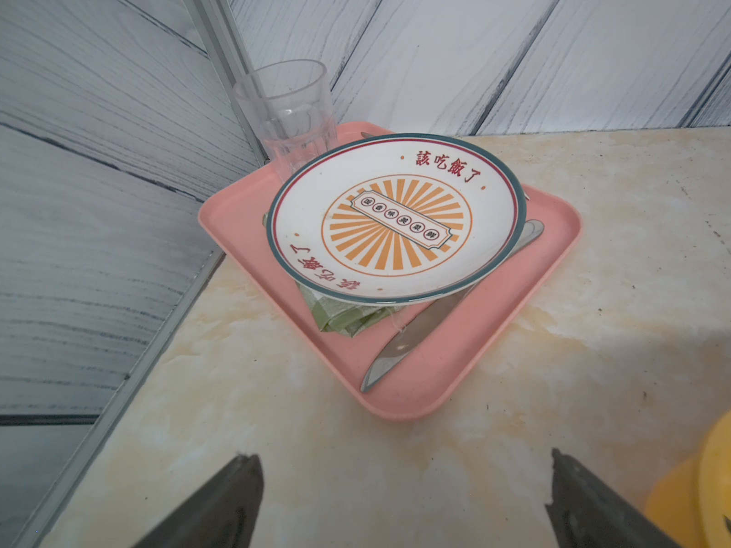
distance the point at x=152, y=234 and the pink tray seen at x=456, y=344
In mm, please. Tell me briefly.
It's about 292 mm.
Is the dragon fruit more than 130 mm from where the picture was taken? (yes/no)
I don't see any dragon fruit in this image.
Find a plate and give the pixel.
x=394, y=218
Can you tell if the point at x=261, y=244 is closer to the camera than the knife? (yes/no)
No.
